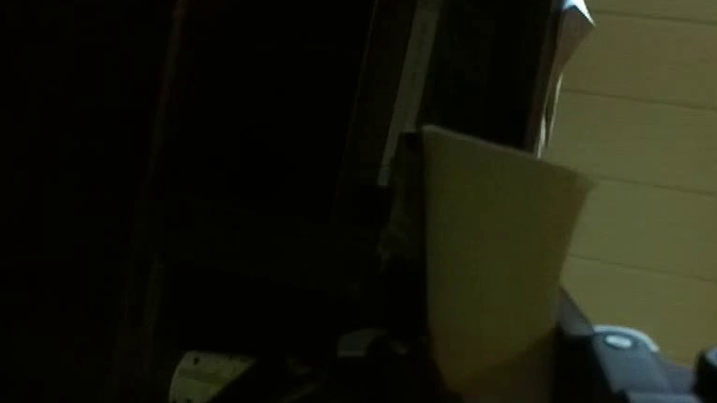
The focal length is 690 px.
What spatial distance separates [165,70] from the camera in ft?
1.634

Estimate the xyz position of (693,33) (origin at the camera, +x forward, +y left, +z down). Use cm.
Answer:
(68.1, -32.4, -16.3)

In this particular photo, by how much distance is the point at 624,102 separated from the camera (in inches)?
27.16

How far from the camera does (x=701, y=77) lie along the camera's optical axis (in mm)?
677

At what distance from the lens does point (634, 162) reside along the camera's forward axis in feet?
2.247

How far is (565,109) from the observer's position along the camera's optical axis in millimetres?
701

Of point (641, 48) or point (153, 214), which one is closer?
point (153, 214)

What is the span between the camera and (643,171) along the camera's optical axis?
683 millimetres

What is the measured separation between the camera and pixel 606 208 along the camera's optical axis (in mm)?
687

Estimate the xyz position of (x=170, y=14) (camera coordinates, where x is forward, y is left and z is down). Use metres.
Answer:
(0.498, 0.135, -0.134)

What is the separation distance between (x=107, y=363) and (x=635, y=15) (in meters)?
0.580

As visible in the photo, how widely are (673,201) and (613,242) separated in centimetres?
6.8

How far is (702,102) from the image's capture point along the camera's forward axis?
2.214 ft

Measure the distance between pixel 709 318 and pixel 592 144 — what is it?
0.658 ft

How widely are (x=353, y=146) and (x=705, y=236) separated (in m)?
0.392

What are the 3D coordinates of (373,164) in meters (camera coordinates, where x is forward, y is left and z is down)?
(0.493, -0.010, -0.026)

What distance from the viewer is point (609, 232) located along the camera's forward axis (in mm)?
685

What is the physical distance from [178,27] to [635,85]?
0.445 metres

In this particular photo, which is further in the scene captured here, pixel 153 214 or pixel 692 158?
pixel 692 158

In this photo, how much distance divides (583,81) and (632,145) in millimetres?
80
